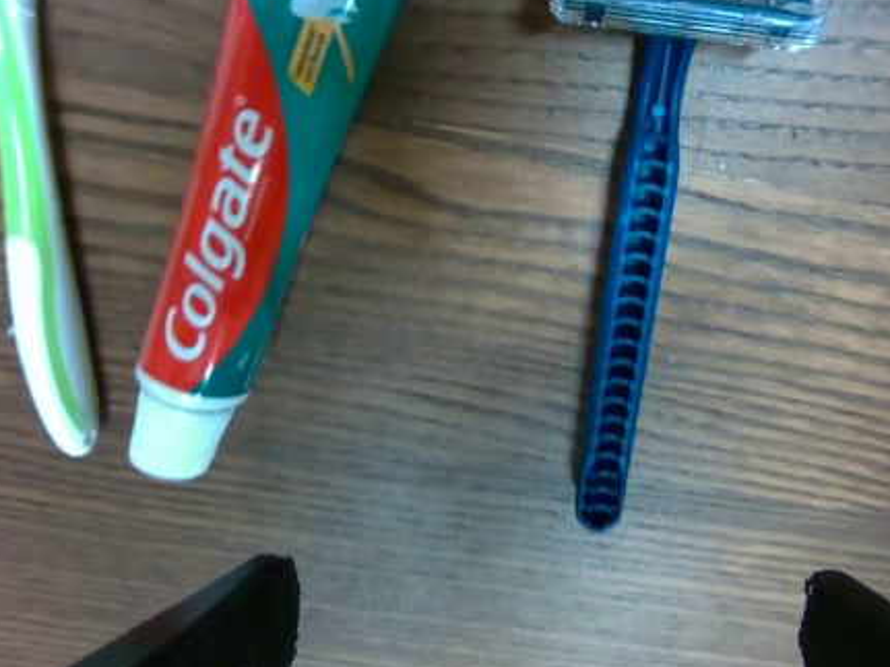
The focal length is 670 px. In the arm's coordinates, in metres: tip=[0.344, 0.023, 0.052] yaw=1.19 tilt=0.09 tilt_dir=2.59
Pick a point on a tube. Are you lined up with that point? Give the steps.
Tube: at (308, 27)
Where the gripper would land: (538, 407)
Error right in the image: about -0.038 m
Error up in the image: about 0.076 m
Image right, in the arm's axes = (cos(yaw), sin(yaw)) = (cos(1.19), sin(1.19)) = (0.372, 0.928)
Image up, in the arm's axes = (-sin(yaw), cos(yaw)) = (-0.928, 0.372)
Move = error right * image right + error up * image up = -0.038 * (0.372, 0.928) + 0.076 * (-0.928, 0.372) = (-0.085, -0.007) m
Target = tip + move = (0.344, 0.023) + (-0.085, -0.007) = (0.259, 0.016) m
Length of the move = sqrt((-0.085)^2 + (-0.007)^2) = 0.085 m
Lined up (within 0.02 m)? 0.085 >= 0.02, so no
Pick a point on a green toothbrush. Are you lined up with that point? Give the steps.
Green toothbrush: at (11, 27)
Where the gripper would land: (538, 407)
Error right in the image: about -0.095 m
Error up in the image: about 0.077 m
Image right, in the arm's axes = (cos(yaw), sin(yaw)) = (cos(1.19), sin(1.19)) = (0.372, 0.928)
Image up, in the arm's axes = (-sin(yaw), cos(yaw)) = (-0.928, 0.372)
Move = error right * image right + error up * image up = -0.095 * (0.372, 0.928) + 0.077 * (-0.928, 0.372) = (-0.107, -0.060) m
Target = tip + move = (0.344, 0.023) + (-0.107, -0.060) = (0.237, -0.037) m
Length of the move = sqrt((-0.107)^2 + (-0.060)^2) = 0.123 m
Lined up (within 0.02 m)? 0.123 >= 0.02, so no
